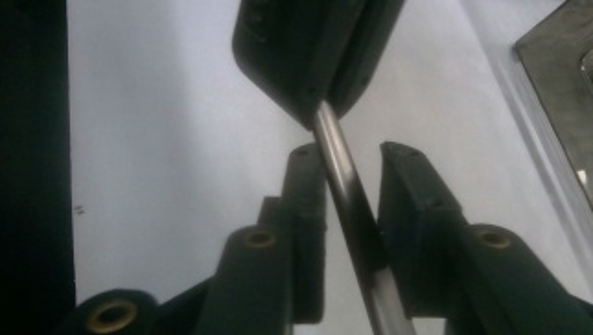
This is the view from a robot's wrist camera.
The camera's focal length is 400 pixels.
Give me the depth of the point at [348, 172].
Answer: 82 millimetres, roughly.
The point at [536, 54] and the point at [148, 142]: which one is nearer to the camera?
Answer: The point at [148, 142].
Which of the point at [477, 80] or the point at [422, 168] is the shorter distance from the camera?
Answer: The point at [422, 168] sits closer.
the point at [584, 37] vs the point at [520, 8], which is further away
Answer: It's the point at [520, 8].
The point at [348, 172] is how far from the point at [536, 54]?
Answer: Estimated: 207 millimetres.
